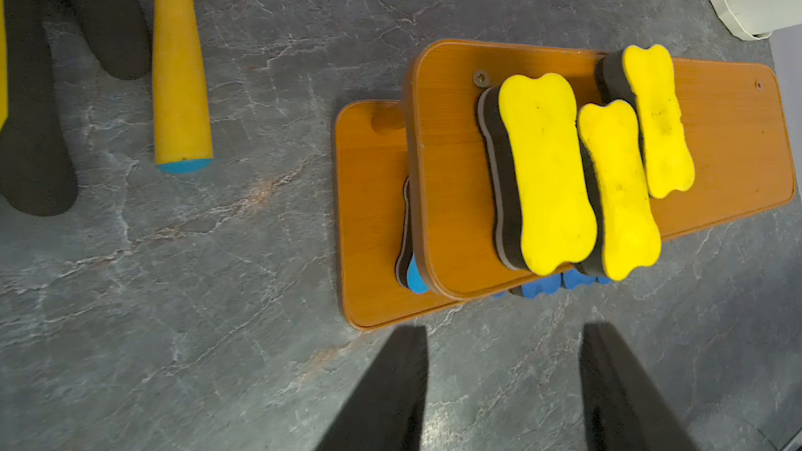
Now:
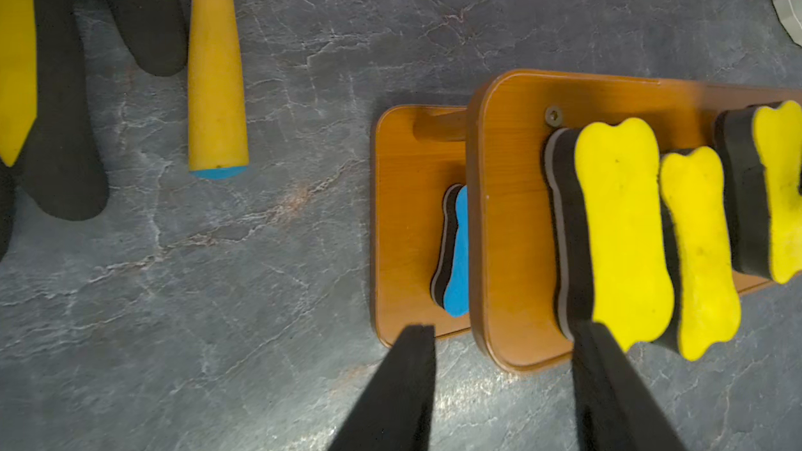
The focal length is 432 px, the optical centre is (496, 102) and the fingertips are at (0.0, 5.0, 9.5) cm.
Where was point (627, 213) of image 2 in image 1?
[550, 152]
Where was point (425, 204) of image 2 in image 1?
[386, 192]
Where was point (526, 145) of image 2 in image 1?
[459, 103]
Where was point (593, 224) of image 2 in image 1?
[519, 160]
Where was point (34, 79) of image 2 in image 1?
[5, 83]
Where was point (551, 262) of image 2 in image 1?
[488, 203]
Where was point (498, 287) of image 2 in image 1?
[437, 223]
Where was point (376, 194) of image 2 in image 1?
[338, 184]
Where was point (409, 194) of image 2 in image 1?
[370, 183]
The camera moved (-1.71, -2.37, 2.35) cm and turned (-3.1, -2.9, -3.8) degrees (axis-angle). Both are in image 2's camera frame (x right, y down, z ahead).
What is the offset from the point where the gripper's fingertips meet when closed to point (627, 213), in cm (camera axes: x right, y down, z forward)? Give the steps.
Match in image 1: (550, 152)
Lens distortion: small
Without the rotation = (550, 152) rotated by (3.1, 2.9, 3.8) degrees = (569, 133)
Parallax in y = 133 - 213 = -80 px
Pixels from centre = 133 - 102 = 31 px
Depth = (focal length · move down - pixels from centre · move ahead) / parallax = (432 · (-2.37) - 31 · 2.35) / (-80) = (-1023.84 - 72.85) / (-80) = -1096.69 / (-80) = 13.7 cm
Right of the camera ≈ 4.1 cm
Down from the camera ≈ 3.3 cm
From the fingertips = (right, down, depth) - fingertips = (4.1, 3.3, 13.7) - (0.0, 5.0, 9.5) = (4.1, -1.7, 4.2) cm
Between the fingers? no
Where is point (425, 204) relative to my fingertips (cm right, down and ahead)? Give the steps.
Match in image 1: (386, 192)
Lens distortion: small
Without the rotation = (386, 192) rotated by (3.1, 2.9, 3.8) degrees = (405, 160)
Parallax in y = 160 - 204 = -44 px
Pixels from centre = 160 - 102 = 58 px
Depth = (focal length · move down - pixels from centre · move ahead) / parallax = (432 · (-2.37) - 58 · 2.35) / (-44) = (-1023.84 - 136.3) / (-44) = -1160.14 / (-44) = 26.4 cm
Right of the camera ≈ -4.4 cm
Down from the camera ≈ 5.8 cm
From the fingertips = (right, down, depth) - fingertips = (-4.4, 5.8, 26.4) - (0.0, 5.0, 9.5) = (-4.4, 0.8, 16.9) cm
Between the fingers? no
